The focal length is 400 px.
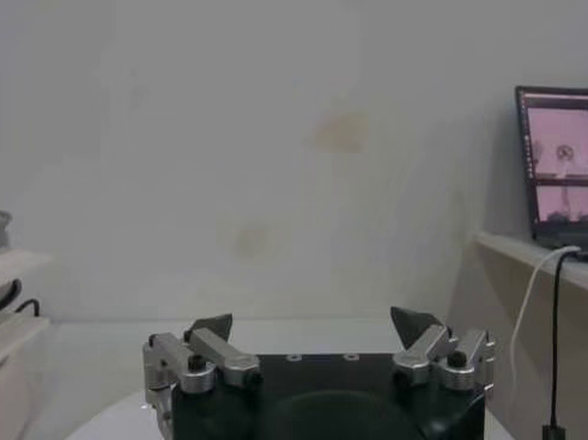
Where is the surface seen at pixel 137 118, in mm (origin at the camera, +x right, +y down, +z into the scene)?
(-242, -156, 610)

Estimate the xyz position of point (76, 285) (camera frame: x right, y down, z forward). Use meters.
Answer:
(-0.361, 0.108, 0.648)

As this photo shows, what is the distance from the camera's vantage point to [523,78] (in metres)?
0.654

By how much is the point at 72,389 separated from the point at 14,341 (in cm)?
19.3

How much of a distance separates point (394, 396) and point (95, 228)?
61.4 cm

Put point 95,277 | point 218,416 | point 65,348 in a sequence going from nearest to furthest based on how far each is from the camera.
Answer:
1. point 218,416
2. point 65,348
3. point 95,277

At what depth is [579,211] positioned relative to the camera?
0.611 m

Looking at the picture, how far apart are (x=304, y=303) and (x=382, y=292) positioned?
14.0 centimetres

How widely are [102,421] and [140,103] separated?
440 mm

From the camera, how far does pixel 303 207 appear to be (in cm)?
65.9

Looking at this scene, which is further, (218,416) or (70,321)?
(70,321)

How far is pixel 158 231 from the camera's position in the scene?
644mm

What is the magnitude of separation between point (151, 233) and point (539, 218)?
0.613 meters

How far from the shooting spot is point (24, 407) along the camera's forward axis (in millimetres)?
397

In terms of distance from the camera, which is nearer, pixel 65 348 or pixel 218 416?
pixel 218 416

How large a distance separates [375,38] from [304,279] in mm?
406

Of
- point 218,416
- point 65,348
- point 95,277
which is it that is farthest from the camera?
point 95,277

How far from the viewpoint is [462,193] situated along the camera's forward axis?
68.1 centimetres

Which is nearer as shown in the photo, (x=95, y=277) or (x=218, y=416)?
(x=218, y=416)

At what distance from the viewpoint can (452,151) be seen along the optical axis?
665 millimetres

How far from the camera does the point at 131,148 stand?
24.31 inches

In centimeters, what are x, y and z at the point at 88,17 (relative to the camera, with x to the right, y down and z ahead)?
(-30.1, -29.6, 57.7)

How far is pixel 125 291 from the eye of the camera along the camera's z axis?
65.7 cm
